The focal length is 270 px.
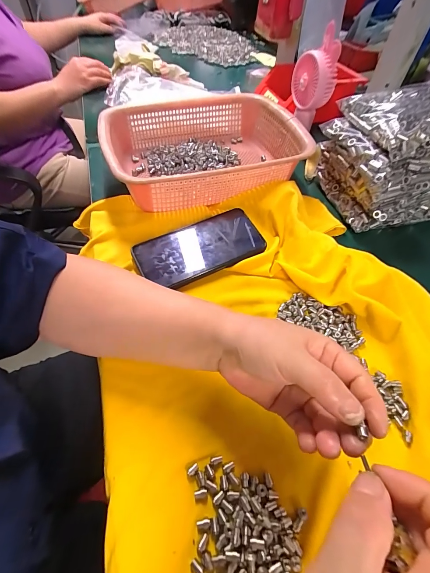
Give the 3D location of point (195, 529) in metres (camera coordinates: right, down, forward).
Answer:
(-0.015, 0.185, 0.205)

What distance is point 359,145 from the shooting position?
1.171 ft

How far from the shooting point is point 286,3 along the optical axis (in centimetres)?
52.3

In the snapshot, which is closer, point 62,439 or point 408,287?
point 408,287

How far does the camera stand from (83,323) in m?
0.230

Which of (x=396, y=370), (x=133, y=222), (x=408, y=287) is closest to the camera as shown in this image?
(x=396, y=370)

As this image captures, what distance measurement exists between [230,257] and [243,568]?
0.282 meters

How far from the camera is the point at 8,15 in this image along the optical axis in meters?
0.682

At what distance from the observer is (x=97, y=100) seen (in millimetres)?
643

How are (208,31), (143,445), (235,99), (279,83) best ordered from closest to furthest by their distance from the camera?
(143,445), (235,99), (279,83), (208,31)

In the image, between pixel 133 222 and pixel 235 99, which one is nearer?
pixel 133 222

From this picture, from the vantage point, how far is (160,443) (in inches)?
9.33

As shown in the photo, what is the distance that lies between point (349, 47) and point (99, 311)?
0.849 meters

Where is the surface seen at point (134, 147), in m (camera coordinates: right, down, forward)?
(-0.142, -0.240, 0.476)

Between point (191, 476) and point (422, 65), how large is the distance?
3.211 feet

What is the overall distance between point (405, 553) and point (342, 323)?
214 millimetres

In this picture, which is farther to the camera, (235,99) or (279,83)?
(279,83)

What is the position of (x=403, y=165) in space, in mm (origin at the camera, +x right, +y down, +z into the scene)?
(223, -143, 333)

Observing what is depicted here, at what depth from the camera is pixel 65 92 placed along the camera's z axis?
24.91 inches

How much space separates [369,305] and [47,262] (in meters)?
0.325

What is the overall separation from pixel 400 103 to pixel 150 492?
0.505m

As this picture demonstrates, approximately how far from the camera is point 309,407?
19.9 centimetres

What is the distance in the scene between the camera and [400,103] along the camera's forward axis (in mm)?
351
